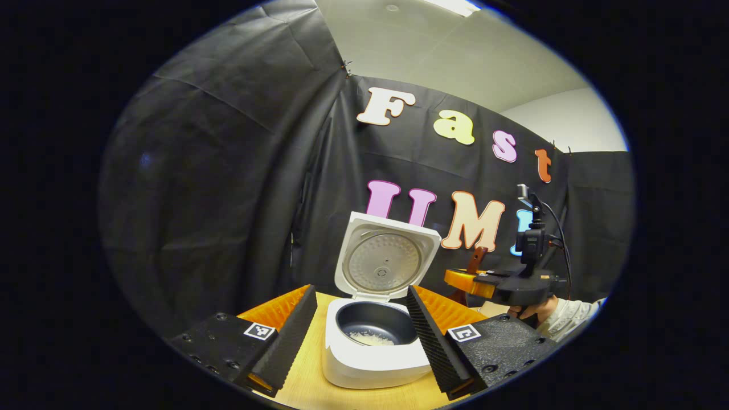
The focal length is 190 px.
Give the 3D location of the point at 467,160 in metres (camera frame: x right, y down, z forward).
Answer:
(0.517, -0.273, 0.770)

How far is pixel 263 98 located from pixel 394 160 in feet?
2.074

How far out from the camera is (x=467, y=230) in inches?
29.55

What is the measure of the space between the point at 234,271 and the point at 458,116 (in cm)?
125.5

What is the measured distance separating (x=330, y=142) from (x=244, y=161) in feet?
1.508

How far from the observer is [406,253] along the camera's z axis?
41.6 centimetres

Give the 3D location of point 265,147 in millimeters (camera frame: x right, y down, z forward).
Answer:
(-289, -205, 452)

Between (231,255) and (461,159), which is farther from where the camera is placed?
(461,159)

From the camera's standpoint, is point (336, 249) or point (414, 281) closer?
point (414, 281)

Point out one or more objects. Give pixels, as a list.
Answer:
- white rice cooker [373,359]
- spoon [476,259]

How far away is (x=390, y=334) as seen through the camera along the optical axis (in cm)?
37.4

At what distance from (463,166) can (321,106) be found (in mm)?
750

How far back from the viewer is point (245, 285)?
1.612ft

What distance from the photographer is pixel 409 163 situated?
80.8cm

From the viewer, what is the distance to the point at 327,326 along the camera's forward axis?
0.907 feet

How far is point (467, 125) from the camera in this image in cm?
77.6

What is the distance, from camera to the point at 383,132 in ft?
2.726

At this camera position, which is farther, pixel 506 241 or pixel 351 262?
pixel 506 241
